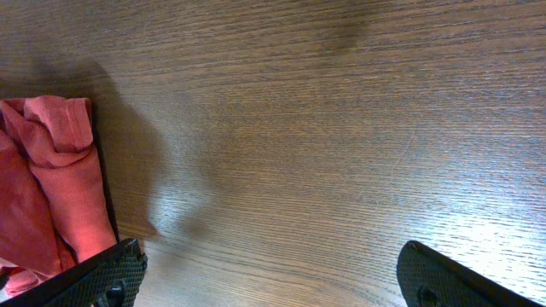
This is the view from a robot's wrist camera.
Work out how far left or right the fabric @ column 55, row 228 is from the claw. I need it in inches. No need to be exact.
left 8
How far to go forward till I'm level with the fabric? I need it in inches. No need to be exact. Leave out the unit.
5
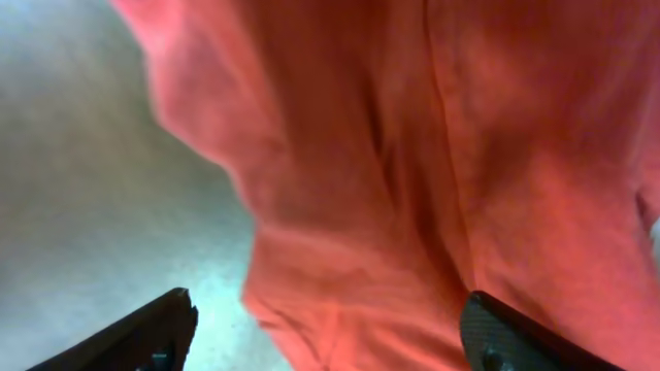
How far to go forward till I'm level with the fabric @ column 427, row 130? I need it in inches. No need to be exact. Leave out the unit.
2
